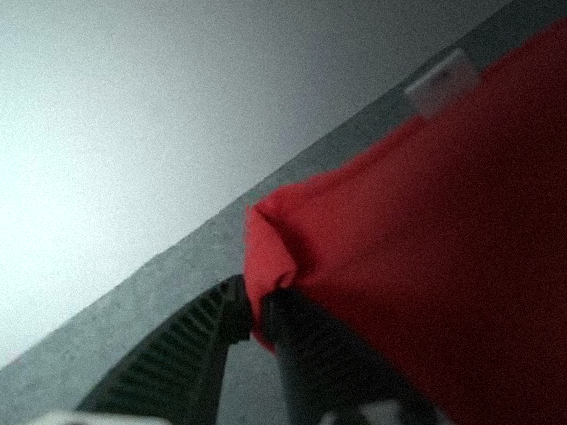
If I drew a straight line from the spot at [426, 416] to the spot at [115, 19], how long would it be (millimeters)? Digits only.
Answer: 378
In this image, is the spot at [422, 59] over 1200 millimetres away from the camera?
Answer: no
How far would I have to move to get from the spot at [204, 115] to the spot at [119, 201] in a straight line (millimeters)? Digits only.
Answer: 127
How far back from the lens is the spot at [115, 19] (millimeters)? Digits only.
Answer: 354
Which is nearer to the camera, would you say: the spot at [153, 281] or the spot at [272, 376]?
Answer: spot at [272, 376]
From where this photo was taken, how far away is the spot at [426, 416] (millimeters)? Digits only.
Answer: 75
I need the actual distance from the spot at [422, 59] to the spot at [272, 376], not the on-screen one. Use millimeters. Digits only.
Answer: 377
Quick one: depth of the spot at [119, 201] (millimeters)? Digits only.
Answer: 448
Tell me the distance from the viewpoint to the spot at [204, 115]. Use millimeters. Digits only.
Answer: 432
